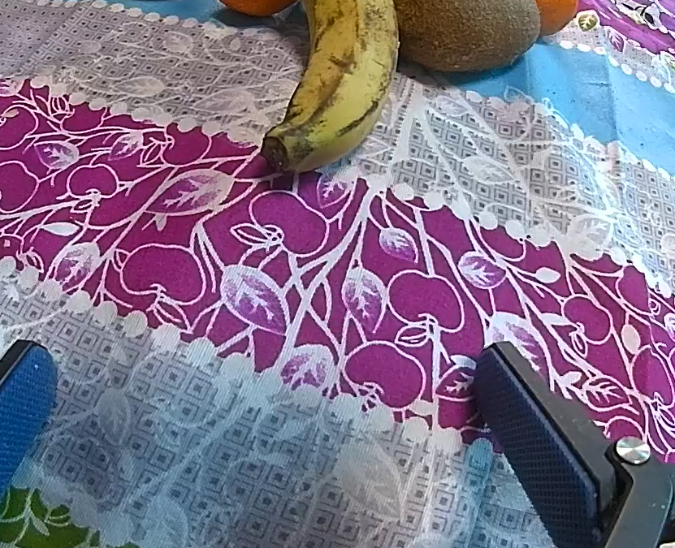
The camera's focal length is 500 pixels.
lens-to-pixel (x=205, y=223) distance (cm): 14.3
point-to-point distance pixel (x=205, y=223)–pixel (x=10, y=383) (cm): 7.5
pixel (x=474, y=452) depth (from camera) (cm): 12.3
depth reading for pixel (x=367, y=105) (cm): 13.1
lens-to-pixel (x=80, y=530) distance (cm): 9.8
